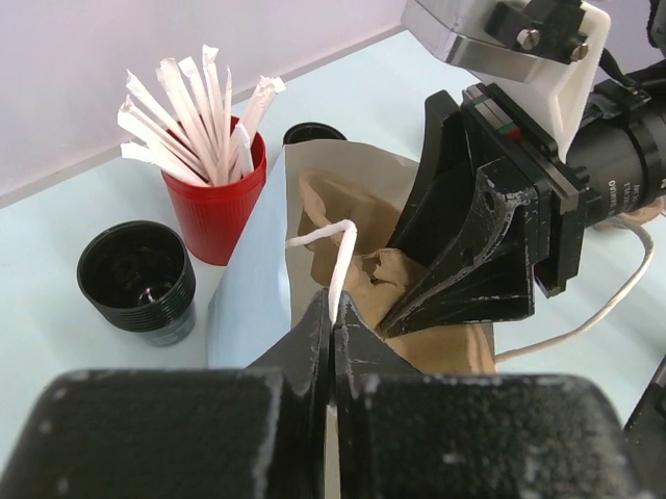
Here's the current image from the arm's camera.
distance camera the spot at 200,253
I need it in metres. Answer in a sentence. Answer: Looking through the camera, the spot at 200,253 is about 0.494 m away.
what is distance of the spot at 589,112 to the camera
I need it in metres. Answer in a sentence. Answer: In camera coordinates, the spot at 589,112 has a depth of 0.177 m.
Looking at this photo, would you say the spot at 400,284 is nearer to the camera than the spot at 327,338? Write 1 for yes and 0 for no. Answer: 0
Can you tell how far the spot at 172,241 is from the camera? I need it in metres. Answer in a sentence. Answer: The distance between the lens and the spot at 172,241 is 0.373 m.
Depth-wise, which is further back, the spot at 2,258 or the spot at 542,458? Answer in a sentence. Answer: From the camera's viewpoint, the farther of the spot at 2,258 and the spot at 542,458 is the spot at 2,258.
How far from the spot at 2,258 is the spot at 400,284? I need it in metres. Answer in a sentence. Answer: The actual distance between the spot at 400,284 and the spot at 2,258 is close to 0.496 m.
